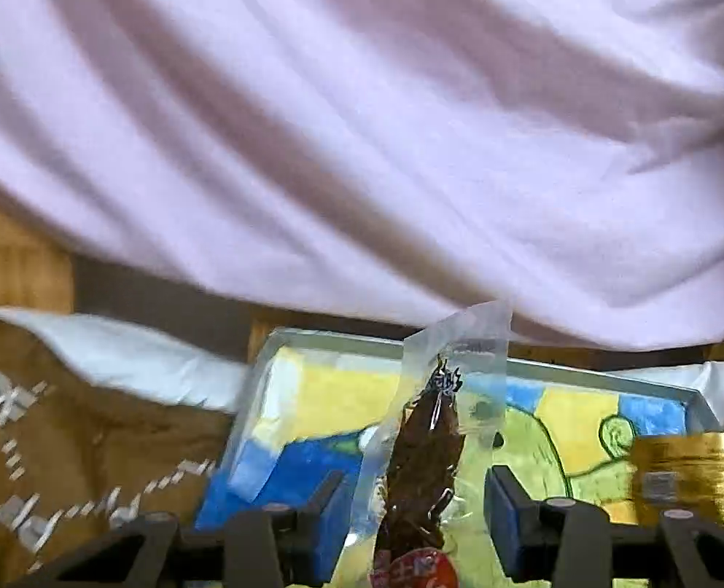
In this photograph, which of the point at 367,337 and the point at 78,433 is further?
the point at 367,337

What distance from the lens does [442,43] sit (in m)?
0.353

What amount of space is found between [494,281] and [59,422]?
305 millimetres

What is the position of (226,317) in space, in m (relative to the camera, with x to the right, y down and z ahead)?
(-0.105, 0.017, 0.411)

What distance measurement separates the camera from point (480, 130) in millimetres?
386

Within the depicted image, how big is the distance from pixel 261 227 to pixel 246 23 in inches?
5.28

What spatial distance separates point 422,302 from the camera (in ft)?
1.274

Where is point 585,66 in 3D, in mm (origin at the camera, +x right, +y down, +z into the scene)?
(165, -179, 362)

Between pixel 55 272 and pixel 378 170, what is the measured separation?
0.804ft

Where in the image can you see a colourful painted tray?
[581,420]

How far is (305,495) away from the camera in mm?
310

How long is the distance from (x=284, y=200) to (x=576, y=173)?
0.765 ft

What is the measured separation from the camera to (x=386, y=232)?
35.5 centimetres

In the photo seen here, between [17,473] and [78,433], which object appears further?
[78,433]

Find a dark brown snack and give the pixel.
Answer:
(421, 472)

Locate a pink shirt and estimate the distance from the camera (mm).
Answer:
(378,64), 352 mm

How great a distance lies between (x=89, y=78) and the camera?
30.2 cm

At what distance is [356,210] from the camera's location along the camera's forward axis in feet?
1.139

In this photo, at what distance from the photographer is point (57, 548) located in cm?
23.2

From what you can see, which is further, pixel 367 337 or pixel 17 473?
pixel 367 337
